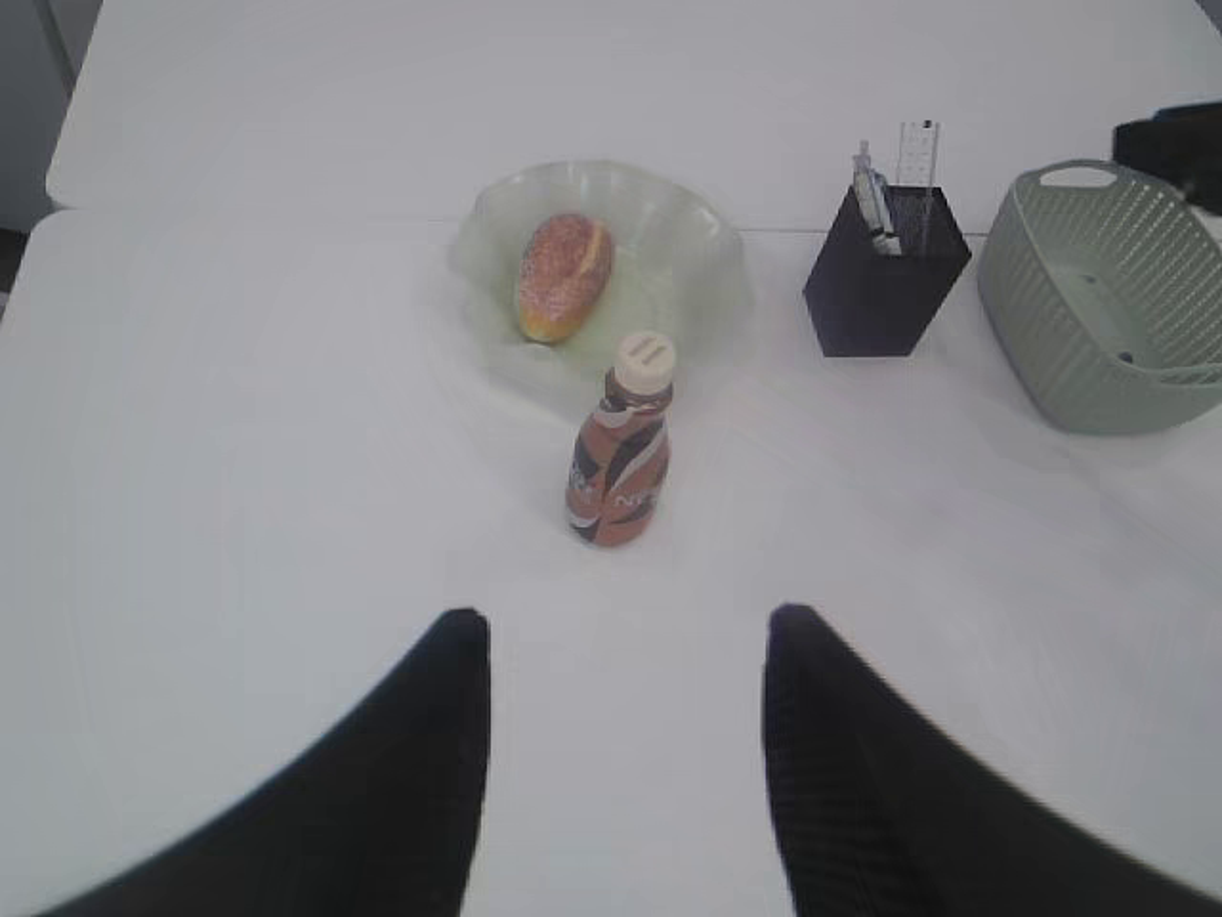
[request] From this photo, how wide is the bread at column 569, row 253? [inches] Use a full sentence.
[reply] The real width of the bread at column 569, row 253 is roughly 2.4 inches.
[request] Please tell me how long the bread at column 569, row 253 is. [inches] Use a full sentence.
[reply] Measured along its longest side, the bread at column 569, row 253 is about 3.8 inches.
